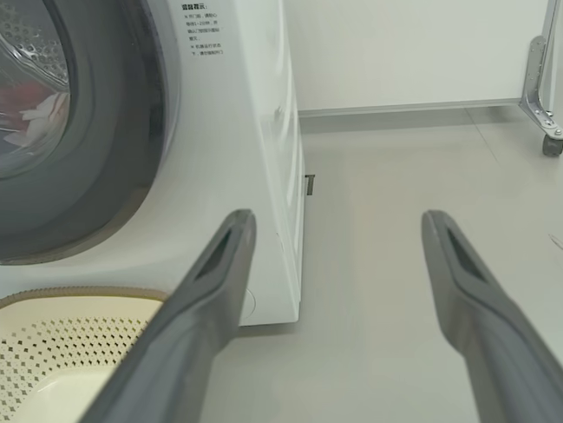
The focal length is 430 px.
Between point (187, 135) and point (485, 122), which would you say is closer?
point (187, 135)

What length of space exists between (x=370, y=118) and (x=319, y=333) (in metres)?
0.703

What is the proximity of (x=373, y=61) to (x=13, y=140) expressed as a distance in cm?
73.6

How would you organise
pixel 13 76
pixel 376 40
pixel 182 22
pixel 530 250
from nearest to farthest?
pixel 182 22 < pixel 13 76 < pixel 530 250 < pixel 376 40

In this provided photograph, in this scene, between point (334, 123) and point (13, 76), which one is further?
point (334, 123)

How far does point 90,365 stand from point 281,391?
260mm

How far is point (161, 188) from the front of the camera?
0.463 meters

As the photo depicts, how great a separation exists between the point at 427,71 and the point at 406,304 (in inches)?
23.32

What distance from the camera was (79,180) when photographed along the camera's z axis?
1.360 feet

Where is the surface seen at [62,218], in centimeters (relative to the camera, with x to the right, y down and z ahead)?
(-21.5, 0.6, 43.8)

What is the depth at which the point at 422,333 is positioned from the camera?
0.589 m

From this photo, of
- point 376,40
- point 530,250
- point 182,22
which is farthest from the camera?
point 376,40

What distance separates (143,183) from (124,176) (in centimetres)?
1.7

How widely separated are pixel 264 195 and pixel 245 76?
134 mm

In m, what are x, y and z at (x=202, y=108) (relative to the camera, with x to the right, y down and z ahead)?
(-0.073, -0.097, 0.402)

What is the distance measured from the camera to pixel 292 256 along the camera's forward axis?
581 mm

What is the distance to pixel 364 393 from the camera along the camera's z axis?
53.3cm

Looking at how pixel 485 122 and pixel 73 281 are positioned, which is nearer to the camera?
pixel 73 281

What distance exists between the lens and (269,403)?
542 mm

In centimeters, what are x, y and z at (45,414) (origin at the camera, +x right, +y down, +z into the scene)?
(-29.6, 25.5, 57.3)

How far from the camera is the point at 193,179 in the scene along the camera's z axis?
0.453 m

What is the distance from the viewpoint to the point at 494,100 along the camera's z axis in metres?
0.988

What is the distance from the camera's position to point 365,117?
1.143 meters
